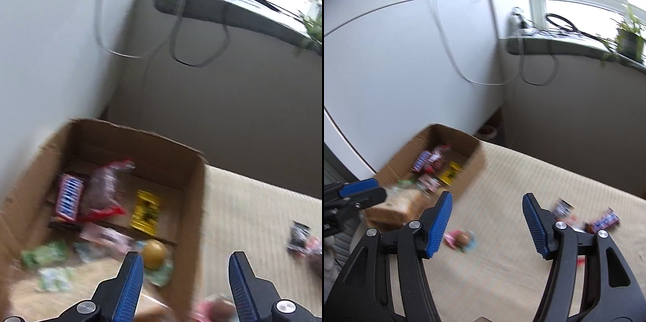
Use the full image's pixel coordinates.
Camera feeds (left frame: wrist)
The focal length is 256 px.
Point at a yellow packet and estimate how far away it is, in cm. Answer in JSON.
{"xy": [145, 210], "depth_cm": 27.1}
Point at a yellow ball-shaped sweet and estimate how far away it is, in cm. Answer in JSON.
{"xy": [154, 253], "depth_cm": 24.0}
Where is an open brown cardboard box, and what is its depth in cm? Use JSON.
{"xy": [194, 207], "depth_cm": 25.9}
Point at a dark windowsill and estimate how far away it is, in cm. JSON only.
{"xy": [274, 24], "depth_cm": 50.4}
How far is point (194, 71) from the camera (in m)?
0.618
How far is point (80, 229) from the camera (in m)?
0.238
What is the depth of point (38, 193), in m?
0.231
